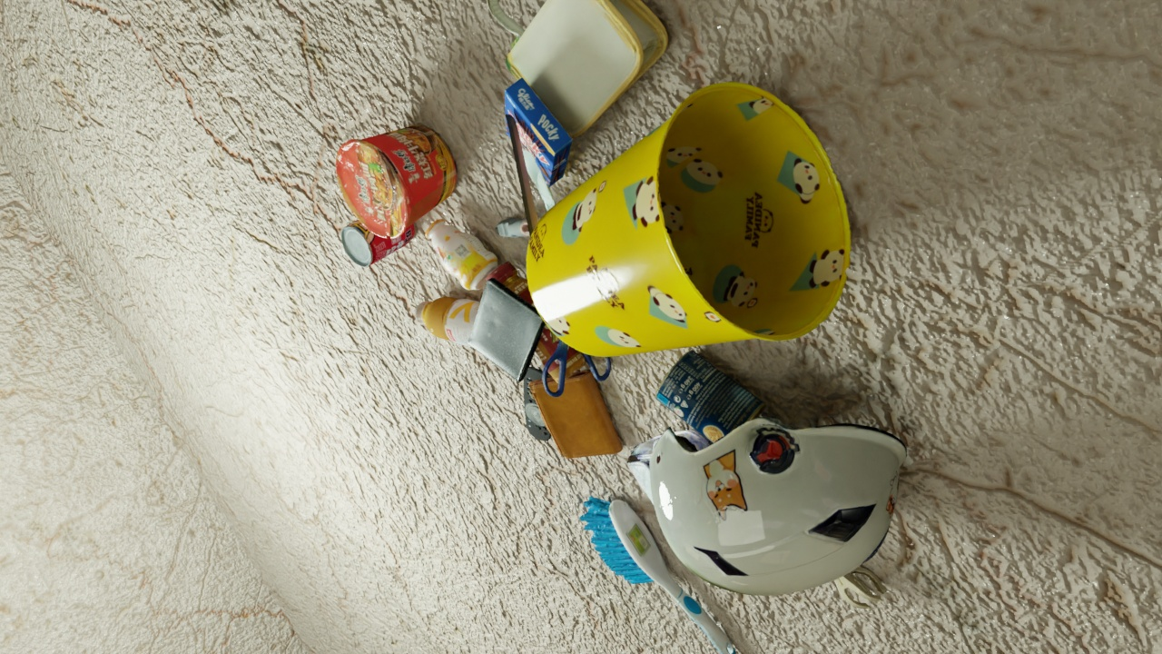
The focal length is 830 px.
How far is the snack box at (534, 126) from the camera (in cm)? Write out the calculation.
Endpoints: (509, 86), (563, 174)
Actual size: about 11.5 cm
Size in pixels = sqrt((563 - 509)^2 + (174 - 86)^2) = 103 px
Distance = focal length * actual size / size in pixels = 830 * 11.5 / 103 = 92.7 cm
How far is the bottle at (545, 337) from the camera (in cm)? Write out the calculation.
Endpoints: (495, 268), (573, 374)
Actual size: about 17.9 cm
Size in pixels = sqrt((573 - 495)^2 + (374 - 268)^2) = 132 px
Distance = focal length * actual size / size in pixels = 830 * 17.9 / 132 = 112.6 cm
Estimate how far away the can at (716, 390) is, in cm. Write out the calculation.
Endpoints: (680, 358), (754, 418)
Actual size: about 11.2 cm
Size in pixels = sqrt((754 - 680)^2 + (418 - 358)^2) = 95 px
Distance = focal length * actual size / size in pixels = 830 * 11.2 / 95 = 97.9 cm
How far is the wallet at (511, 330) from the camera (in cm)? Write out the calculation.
Endpoints: (491, 279), (519, 381)
Actual size: about 14.0 cm
Size in pixels = sqrt((519 - 491)^2 + (381 - 279)^2) = 106 px
Distance = focal length * actual size / size in pixels = 830 * 14.0 / 106 = 109.6 cm
